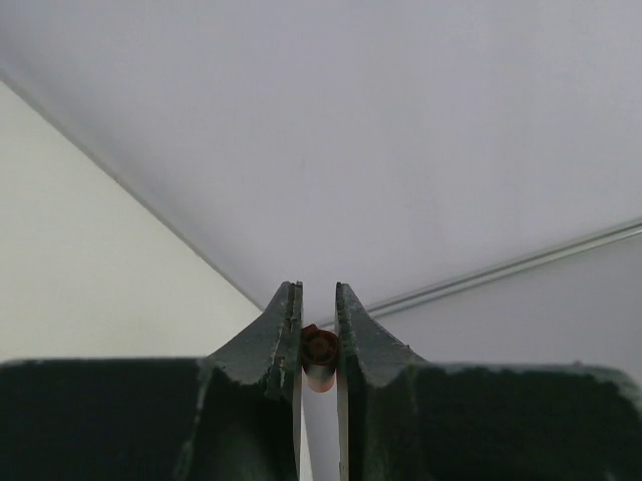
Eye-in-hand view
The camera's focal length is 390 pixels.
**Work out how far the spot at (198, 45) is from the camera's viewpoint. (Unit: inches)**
It's roughly 16.5 inches from the lens.

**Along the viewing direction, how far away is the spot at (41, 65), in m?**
The depth is 0.404 meters.

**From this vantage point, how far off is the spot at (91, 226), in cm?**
Depth: 43.8 centimeters.

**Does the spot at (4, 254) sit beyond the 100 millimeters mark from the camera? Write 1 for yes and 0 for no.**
1

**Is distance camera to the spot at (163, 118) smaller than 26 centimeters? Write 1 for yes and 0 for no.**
0

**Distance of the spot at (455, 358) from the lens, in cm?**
It's about 84.0 centimeters away.

